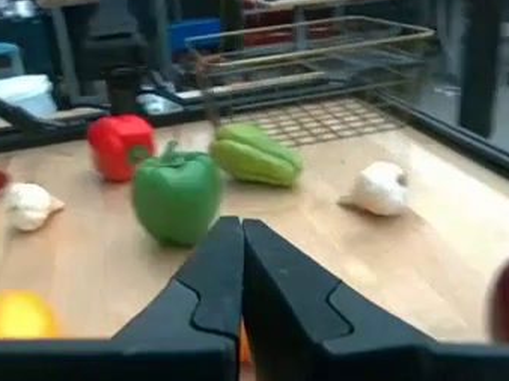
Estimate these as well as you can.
In a frame centered on the white garlic bulb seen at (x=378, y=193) with image x pointing right, is the x coordinate of the red pepper seen at (x=121, y=134) negative or positive?
Answer:
negative
Supposing the image were spun a quarter turn twice, would the green pepper seen at (x=250, y=155) lie to the left or right of the white garlic bulb?
Answer:
right
In top-left-origin pixel coordinates, would checking whether the y of the red pepper seen at (x=121, y=134) exceeds the y of the white garlic bulb return true?
Answer:
no
A curtain drawn across the picture starting from the right side would cover which first, the green pepper seen at (x=250, y=155) or the red pepper seen at (x=121, y=134)?
Answer:
the green pepper
